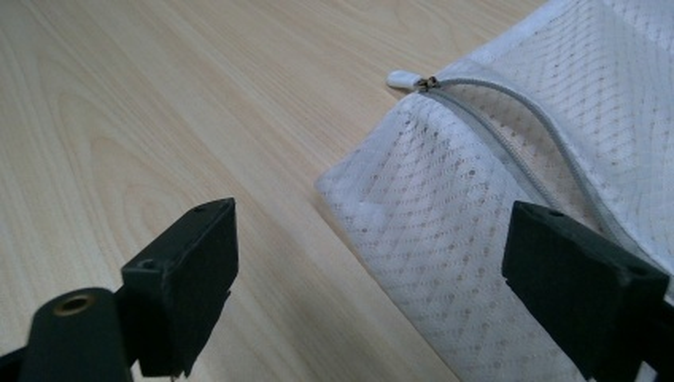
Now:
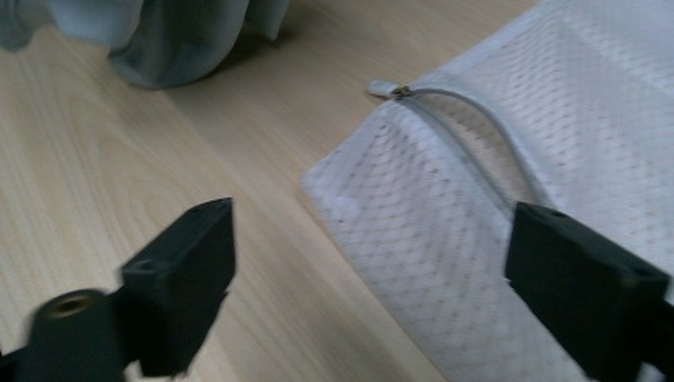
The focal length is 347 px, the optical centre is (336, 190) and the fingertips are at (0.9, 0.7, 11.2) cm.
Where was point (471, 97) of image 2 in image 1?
[509, 88]
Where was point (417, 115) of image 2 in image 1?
[447, 109]
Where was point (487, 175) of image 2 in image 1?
[530, 177]
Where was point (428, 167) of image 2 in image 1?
[463, 169]
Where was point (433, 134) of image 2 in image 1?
[467, 130]
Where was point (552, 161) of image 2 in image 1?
[603, 160]
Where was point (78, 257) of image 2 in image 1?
[65, 271]
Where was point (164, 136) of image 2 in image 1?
[163, 135]
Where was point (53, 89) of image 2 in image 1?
[40, 84]
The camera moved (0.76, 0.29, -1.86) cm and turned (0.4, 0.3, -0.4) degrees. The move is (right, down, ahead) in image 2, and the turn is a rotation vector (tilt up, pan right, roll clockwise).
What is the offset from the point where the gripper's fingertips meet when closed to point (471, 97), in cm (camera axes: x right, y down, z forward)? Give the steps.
Same point in image 1: (509, 88)
Lens distortion: small
Corrected for the turn = (509, 88) rotated by (-0.4, -0.3, 0.4) degrees = (507, 92)
Shift in x = 507 - 471 = 36 px
Pixels from centre = 507 - 336 = 171 px
Depth = (focal length * move right - pixels from centre * move ahead) / shift = (347 * 0.76 - 171 * (-1.86)) / 36 = (263.72 - (-318.06)) / 36 = 581.78 / 36 = 16.2 cm
Right of the camera = (x - centre x) * depth / focal length = (471 - 336) * 16.2 / 347 = 6.3 cm
Down from the camera = (y - centre y) * depth / focal length = (97 - 190) * 16.2 / 347 = -4.3 cm
Offset = (right, down, depth) - fingertips = (6.3, -4.3, 16.2) - (0.9, 0.7, 11.2) = (5.4, -5.0, 5.0) cm
Would the fingertips close on that exact spot? no
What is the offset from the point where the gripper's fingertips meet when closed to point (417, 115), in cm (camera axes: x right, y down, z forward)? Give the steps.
Same point in image 1: (447, 109)
Lens distortion: small
Corrected for the turn = (447, 109) rotated by (-0.4, -0.3, 0.4) degrees = (445, 112)
Shift in x = 445 - 417 = 28 px
Pixels from centre = 445 - 336 = 109 px
Depth = (focal length * move right - pixels from centre * move ahead) / shift = (347 * 0.76 - 109 * (-1.86)) / 28 = (263.72 - (-202.74)) / 28 = 466.46 / 28 = 16.7 cm
Right of the camera = (x - centre x) * depth / focal length = (417 - 336) * 16.7 / 347 = 3.9 cm
Down from the camera = (y - centre y) * depth / focal length = (115 - 190) * 16.7 / 347 = -3.6 cm
Offset = (right, down, depth) - fingertips = (3.9, -3.6, 16.7) - (0.9, 0.7, 11.2) = (3.0, -4.3, 5.5) cm
Would the fingertips close on that exact spot? no
